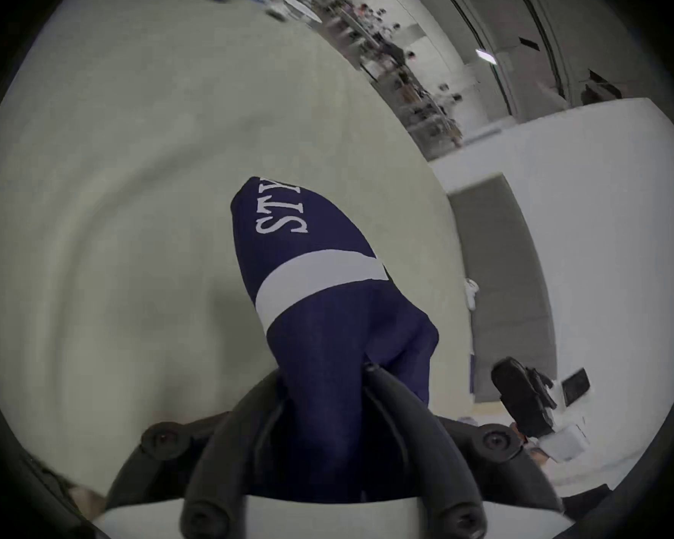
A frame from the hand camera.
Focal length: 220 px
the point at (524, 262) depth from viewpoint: 741 millimeters
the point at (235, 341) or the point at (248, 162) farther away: The point at (248, 162)
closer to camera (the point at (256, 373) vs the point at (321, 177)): The point at (256, 373)
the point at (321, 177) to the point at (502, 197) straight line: 1158 millimeters
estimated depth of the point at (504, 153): 1026 millimeters
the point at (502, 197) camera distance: 904 millimeters
